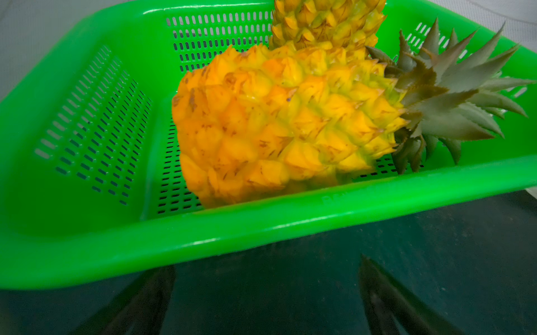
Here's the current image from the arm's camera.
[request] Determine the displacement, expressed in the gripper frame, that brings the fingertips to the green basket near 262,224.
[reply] left by 0.1 centimeters / up by 3.3 centimeters / back by 0.6 centimeters
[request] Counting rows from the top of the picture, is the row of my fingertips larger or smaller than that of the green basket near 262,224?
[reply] larger
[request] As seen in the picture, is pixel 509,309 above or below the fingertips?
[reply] below
